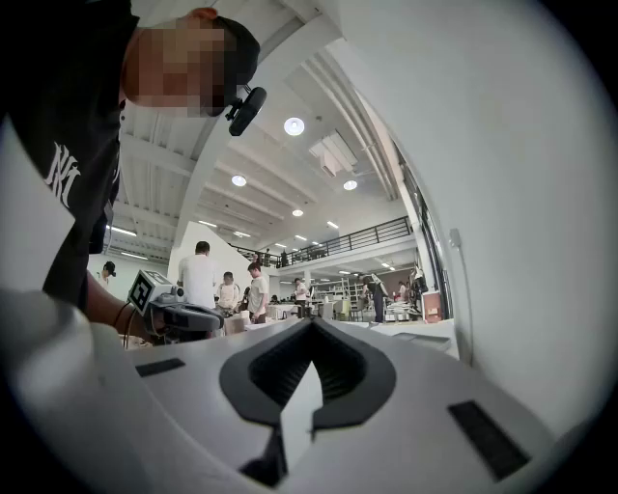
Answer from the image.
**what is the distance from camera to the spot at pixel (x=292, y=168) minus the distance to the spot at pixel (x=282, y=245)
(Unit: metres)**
-2.97 m

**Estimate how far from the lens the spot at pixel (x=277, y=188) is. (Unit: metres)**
5.57 m

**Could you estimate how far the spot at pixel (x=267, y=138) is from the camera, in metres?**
3.57 m

